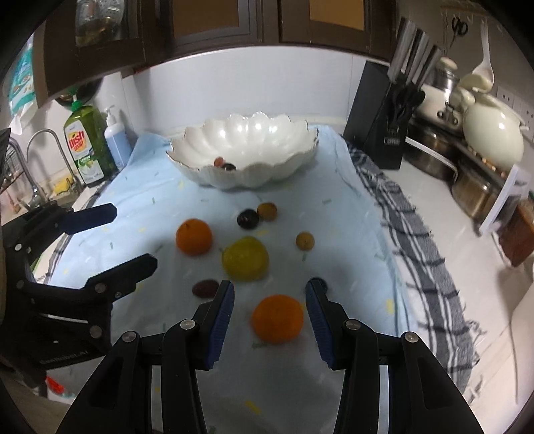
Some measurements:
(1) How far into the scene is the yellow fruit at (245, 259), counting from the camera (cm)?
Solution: Approx. 19.2 centimetres.
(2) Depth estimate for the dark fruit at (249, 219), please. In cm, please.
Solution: Approx. 25.7 centimetres.
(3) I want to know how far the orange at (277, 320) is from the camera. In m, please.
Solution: Approx. 0.154 metres.
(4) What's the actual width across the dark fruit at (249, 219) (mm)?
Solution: Approx. 27 millimetres.
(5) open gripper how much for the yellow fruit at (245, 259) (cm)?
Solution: Approx. 4.5 centimetres.
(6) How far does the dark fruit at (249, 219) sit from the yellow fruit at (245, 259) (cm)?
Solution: Approx. 7.8 centimetres.
